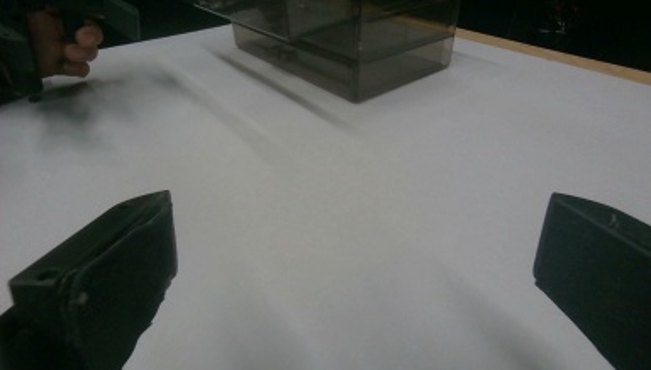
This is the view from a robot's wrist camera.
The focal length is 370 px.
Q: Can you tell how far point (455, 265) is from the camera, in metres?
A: 0.187
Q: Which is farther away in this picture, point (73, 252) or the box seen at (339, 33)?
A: box seen at (339, 33)
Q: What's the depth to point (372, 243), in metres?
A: 0.200
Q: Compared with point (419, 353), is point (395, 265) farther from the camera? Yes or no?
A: yes
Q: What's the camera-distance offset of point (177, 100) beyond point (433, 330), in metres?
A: 0.193
